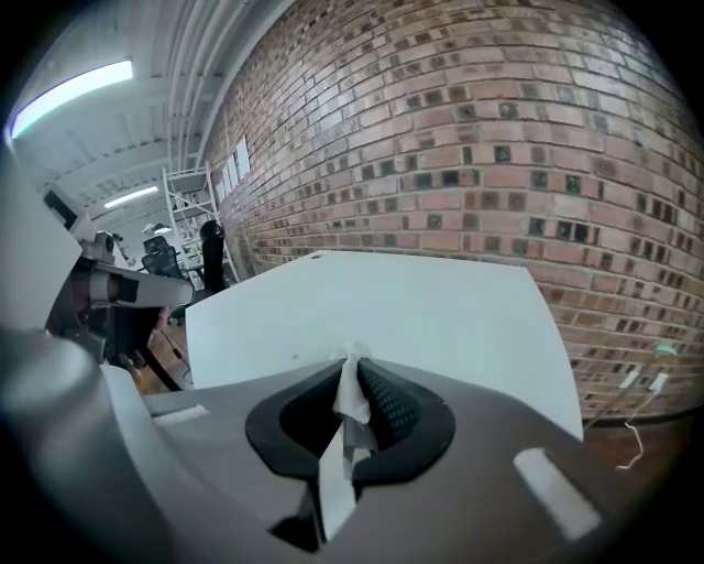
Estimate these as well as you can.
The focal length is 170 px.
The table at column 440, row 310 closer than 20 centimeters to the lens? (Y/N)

N

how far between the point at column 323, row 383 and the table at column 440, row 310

24.0 centimeters

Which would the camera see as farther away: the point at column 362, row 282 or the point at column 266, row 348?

the point at column 362, row 282

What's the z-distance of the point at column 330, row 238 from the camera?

74.0 centimeters

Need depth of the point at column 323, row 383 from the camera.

7.3 centimeters

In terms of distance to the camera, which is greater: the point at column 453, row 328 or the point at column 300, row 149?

the point at column 300, row 149

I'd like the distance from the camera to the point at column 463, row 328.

20.5 centimeters

